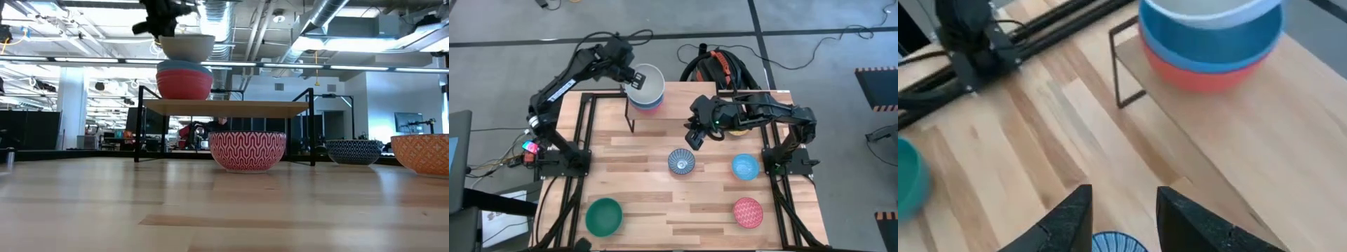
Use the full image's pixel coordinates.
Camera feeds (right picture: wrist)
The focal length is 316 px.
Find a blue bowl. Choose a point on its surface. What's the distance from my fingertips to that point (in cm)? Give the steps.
Where the fingertips would meet: at (1126, 200), depth ~ 10.9 cm
Blue bowl: at (1219, 40), depth ~ 33.5 cm
Ahead = object depth - fingertip depth = 33.5 - 10.9 = 22.6 cm
Right of the fingertips ~ 12.1 cm
Down from the fingertips ~ -13.2 cm
Distance = sqrt(ahead**2 + right**2 + down**2) = sqrt(22.6**2 + 12.1**2 + (-13.2)**2) = 28.8 cm
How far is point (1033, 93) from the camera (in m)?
0.61
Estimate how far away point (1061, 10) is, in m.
0.67
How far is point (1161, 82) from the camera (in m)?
0.41
